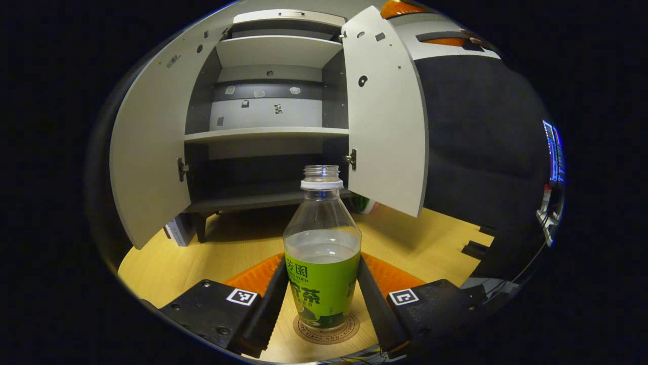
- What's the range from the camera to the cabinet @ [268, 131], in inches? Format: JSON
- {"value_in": 14.1}
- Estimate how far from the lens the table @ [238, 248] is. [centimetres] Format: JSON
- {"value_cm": 34.7}
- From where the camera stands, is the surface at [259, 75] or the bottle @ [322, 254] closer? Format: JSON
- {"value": "bottle @ [322, 254]"}
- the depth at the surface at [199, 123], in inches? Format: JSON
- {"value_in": 14.9}
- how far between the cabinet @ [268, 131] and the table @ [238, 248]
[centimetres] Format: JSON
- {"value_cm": 34.4}
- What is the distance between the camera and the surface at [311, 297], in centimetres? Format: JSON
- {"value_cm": 9.9}
